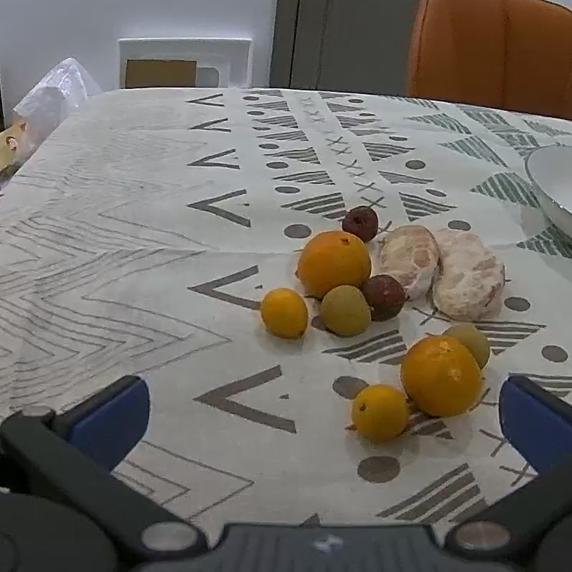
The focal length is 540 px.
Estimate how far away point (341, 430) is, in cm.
23.0
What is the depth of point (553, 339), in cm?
29.9
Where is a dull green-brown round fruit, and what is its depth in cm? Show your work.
Position in the image: (347, 317)
Edges: (333, 289), (356, 333)
Size in the image = √((356 − 333)² + (333 − 289)²) = 50 px
Actual size ≈ 2.7 cm
Distance from the camera = focal length × actual size ÷ size in the image = 540 × 2.7 ÷ 50 = 29.2 cm
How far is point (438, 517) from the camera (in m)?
0.20
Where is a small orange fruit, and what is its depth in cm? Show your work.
Position in the image: (438, 369)
Edges: (441, 336), (441, 415)
Size in the image = 415 − 336 = 79 px
Actual size ≈ 3.7 cm
Distance from the camera = focal length × actual size ÷ size in the image = 540 × 3.7 ÷ 79 = 25.3 cm
